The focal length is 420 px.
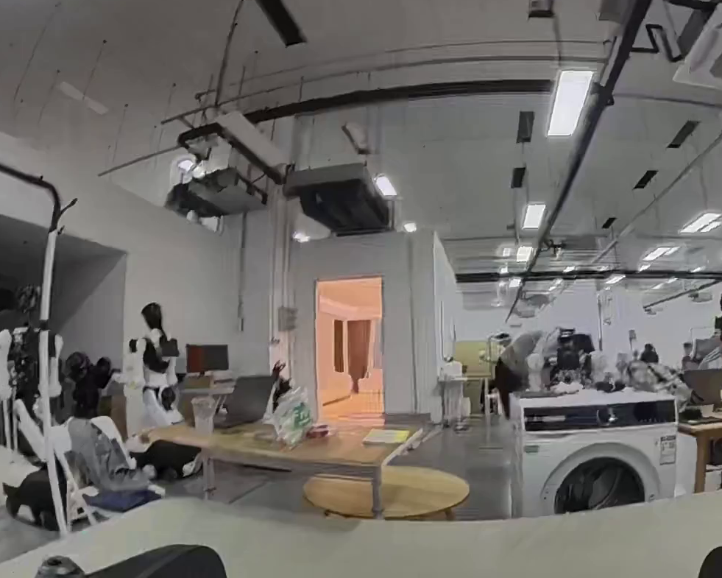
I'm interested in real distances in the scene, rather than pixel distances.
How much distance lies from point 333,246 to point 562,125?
404.8 cm

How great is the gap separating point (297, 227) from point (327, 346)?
2.049 meters

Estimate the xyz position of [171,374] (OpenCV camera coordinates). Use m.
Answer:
(-1.796, 0.732, 3.680)

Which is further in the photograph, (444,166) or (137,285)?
(444,166)

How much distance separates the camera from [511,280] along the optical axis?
801.9 centimetres

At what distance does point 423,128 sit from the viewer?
7.222 meters

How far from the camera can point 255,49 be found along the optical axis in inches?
213.07

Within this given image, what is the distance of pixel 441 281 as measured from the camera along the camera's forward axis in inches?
271.54

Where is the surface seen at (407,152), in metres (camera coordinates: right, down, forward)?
(0.824, -2.688, 8.005)

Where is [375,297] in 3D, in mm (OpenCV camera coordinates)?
(232, 127, 6739)

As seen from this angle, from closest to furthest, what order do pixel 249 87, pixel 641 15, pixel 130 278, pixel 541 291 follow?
pixel 641 15 < pixel 130 278 < pixel 249 87 < pixel 541 291

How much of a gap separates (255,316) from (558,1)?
19.557 feet

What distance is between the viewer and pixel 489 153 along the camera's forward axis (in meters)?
7.727

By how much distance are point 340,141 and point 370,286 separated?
9.557 feet

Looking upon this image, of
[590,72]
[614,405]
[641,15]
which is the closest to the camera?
[614,405]

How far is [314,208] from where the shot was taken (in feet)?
19.522

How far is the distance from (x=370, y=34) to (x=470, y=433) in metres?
5.619

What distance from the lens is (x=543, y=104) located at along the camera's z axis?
6.131 m

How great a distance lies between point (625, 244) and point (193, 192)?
8184 millimetres

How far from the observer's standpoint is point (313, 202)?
581.9 cm

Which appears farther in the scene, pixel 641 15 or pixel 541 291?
pixel 541 291

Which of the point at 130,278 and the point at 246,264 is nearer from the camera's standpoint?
the point at 130,278

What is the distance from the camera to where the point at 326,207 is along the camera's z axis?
19.500 feet
